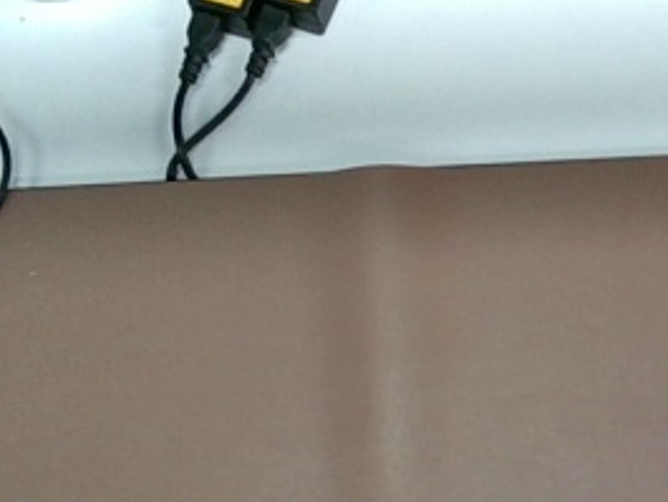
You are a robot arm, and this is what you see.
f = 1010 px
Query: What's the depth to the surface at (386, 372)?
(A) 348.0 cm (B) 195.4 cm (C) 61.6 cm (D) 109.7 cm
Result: (C)
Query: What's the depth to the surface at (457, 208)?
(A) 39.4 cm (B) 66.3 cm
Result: (B)
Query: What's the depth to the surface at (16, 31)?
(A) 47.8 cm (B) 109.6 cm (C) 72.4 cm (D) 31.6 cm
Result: (C)
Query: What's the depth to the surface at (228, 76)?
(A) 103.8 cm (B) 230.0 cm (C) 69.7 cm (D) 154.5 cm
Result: (C)
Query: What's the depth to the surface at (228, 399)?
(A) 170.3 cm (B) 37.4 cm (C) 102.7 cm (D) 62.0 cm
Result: (D)
